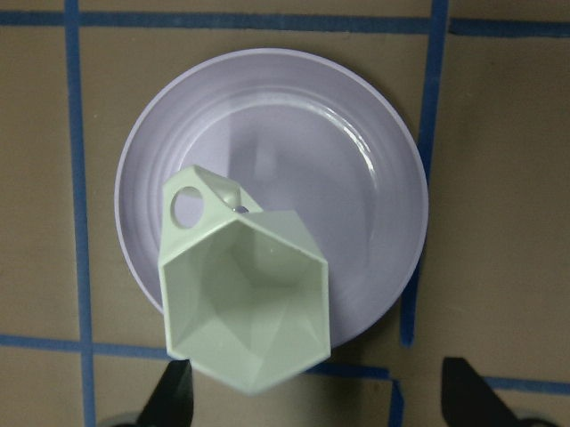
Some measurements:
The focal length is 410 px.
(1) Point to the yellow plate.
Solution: no yellow plate in this image
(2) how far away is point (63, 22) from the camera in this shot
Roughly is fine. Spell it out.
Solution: twenty-eight centimetres
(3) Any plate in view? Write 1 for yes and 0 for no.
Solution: 1
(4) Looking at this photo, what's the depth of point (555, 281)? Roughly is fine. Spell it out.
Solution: twenty-eight centimetres
